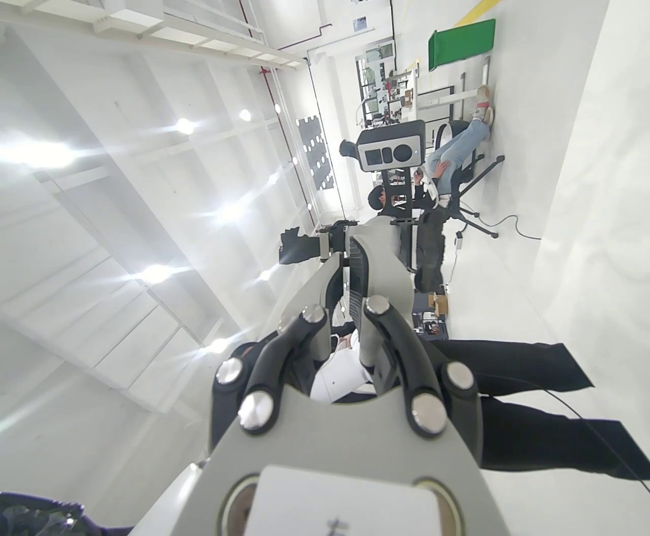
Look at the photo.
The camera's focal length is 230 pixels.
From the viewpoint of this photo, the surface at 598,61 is 26.0 cm away.
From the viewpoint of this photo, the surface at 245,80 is 499.1 cm away.
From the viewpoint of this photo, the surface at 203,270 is 392.1 cm away.
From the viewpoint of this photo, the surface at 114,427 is 278.0 cm away.
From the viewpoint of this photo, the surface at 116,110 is 315.4 cm away.
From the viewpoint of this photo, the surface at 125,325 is 302.4 cm away.
